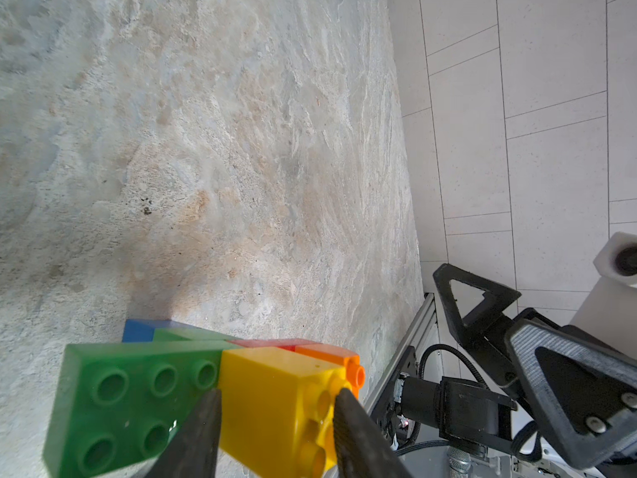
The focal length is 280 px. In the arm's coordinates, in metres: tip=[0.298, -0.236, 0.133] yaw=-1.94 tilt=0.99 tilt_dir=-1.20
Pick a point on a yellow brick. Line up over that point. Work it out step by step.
Yellow brick: at (279, 388)
Spot straight below the gripper: (277, 398)
Gap right in the image ≈ -0.012 m
Gap up in the image ≈ 0.008 m
Image right, in the arm's axes = (cos(yaw), sin(yaw)) = (cos(-1.94), sin(-1.94)) = (-0.361, -0.933)
Image up, in the arm's axes = (-sin(yaw), cos(yaw)) = (0.933, -0.361)
Move = gap right × image right + gap up × image up = -0.012 × (-0.361, -0.933) + 0.008 × (0.933, -0.361) = (0.012, 0.008) m
Goal = tip + move = (0.298, -0.236) + (0.012, 0.008) = (0.310, -0.228) m
Distance to move = √(0.012² + 0.008²) = 0.014 m
Already lined up (within 0.02 m)? 0.014 < 0.02, so yes
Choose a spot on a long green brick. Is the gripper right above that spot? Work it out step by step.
Long green brick: at (129, 390)
Spot straight below the gripper: (277, 398)
Gap right in the image ≈ -0.041 m
Gap up in the image ≈ 0.008 m
Image right, in the arm's axes = (cos(yaw), sin(yaw)) = (cos(-1.94), sin(-1.94)) = (-0.361, -0.933)
Image up, in the arm's axes = (-sin(yaw), cos(yaw)) = (0.933, -0.361)
Move = gap right × image right + gap up × image up = -0.041 × (-0.361, -0.933) + 0.008 × (0.933, -0.361) = (0.022, 0.035) m
Goal = tip + move = (0.298, -0.236) + (0.022, 0.035) = (0.320, -0.201) m
Distance to move = √(0.022² + 0.035²) = 0.041 m
Lined up (within 0.02 m)? 0.041 ≥ 0.02, so no
